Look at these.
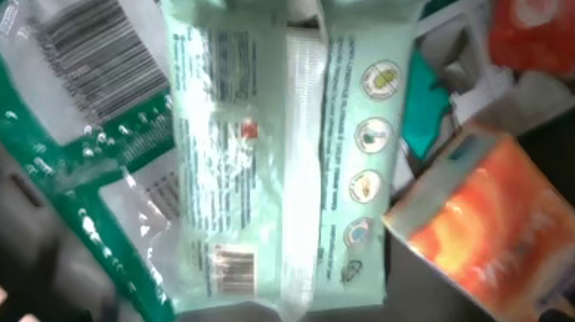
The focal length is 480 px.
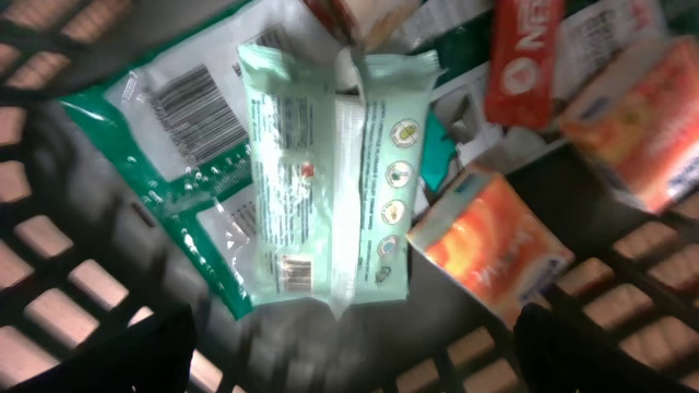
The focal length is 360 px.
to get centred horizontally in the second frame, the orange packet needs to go left.
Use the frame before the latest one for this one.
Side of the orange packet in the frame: right.
